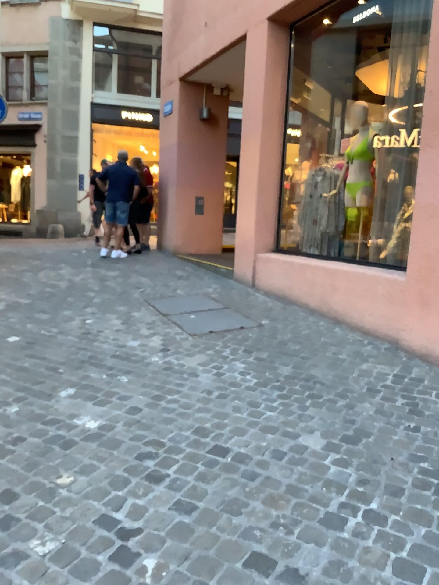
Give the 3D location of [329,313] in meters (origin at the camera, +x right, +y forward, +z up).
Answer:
(1.04, 4.62, -0.25)

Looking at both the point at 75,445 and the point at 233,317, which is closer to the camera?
the point at 75,445

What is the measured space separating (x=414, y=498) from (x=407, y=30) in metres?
3.93

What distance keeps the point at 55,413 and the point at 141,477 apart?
2.72 ft

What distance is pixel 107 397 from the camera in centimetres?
285

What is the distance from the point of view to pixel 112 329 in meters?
4.24

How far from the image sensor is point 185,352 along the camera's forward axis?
368cm

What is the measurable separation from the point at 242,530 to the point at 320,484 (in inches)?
16.7

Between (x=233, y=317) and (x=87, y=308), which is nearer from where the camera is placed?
(x=233, y=317)

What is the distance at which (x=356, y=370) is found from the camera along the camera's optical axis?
10.8ft

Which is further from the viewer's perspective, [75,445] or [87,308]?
[87,308]

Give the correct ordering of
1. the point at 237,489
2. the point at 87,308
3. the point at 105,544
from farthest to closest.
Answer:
1. the point at 87,308
2. the point at 237,489
3. the point at 105,544

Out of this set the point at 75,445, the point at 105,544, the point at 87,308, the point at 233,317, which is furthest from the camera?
the point at 87,308

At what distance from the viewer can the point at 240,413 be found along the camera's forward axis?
8.71 ft

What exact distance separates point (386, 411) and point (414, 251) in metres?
1.41

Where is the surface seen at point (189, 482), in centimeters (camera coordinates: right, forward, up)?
(-12, 202, -81)

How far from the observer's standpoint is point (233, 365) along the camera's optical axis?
340 centimetres

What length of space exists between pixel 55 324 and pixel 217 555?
3.13 meters

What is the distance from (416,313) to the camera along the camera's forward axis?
140 inches

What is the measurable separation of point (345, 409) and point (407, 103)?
9.64 feet

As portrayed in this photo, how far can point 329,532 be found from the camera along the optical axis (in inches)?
68.1

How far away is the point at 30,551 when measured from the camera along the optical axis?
5.50ft

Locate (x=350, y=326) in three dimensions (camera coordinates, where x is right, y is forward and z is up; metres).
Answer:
(1.15, 4.32, -0.36)
